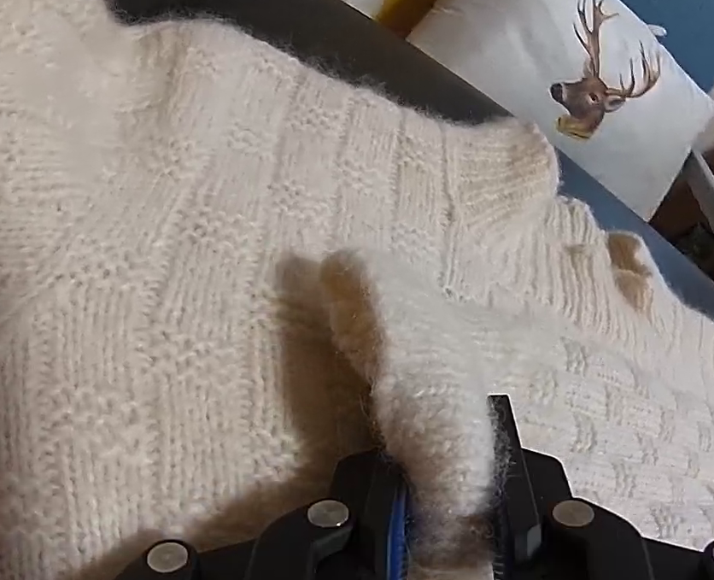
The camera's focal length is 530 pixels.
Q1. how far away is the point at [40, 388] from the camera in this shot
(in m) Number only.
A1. 0.095

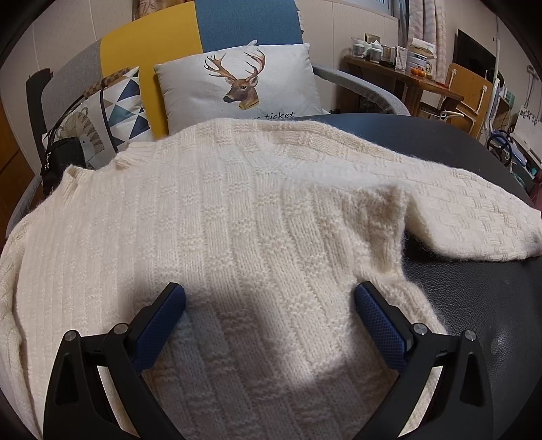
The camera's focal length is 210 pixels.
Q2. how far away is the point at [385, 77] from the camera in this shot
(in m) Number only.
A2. 0.784

